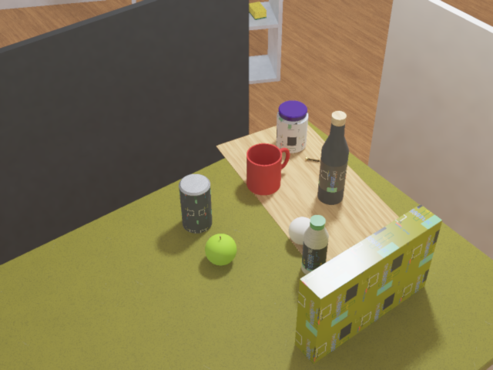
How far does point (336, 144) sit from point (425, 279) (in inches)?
13.06

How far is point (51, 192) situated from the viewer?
175.5 cm

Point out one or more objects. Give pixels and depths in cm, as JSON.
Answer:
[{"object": "box", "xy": [364, 282], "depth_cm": 119.4}, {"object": "bottle", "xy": [314, 244], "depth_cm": 133.9}]

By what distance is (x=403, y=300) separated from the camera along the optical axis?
1.354 metres

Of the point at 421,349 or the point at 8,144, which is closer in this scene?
the point at 421,349

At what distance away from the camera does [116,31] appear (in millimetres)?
1606

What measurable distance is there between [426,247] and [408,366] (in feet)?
0.724

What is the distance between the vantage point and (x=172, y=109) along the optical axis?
1855mm

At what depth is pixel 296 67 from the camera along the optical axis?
3342 mm

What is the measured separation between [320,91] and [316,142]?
1519mm

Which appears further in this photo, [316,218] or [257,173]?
[257,173]

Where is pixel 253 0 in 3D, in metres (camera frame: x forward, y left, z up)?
(3.844, -0.041, 1.035)

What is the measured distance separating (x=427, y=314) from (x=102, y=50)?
36.86 inches

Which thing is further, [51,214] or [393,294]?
[51,214]

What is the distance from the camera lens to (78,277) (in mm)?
1407

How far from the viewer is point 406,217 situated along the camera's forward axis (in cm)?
126.0

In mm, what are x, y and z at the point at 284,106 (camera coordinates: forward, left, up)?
(1643, -91, 187)

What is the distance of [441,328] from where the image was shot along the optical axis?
1310 mm
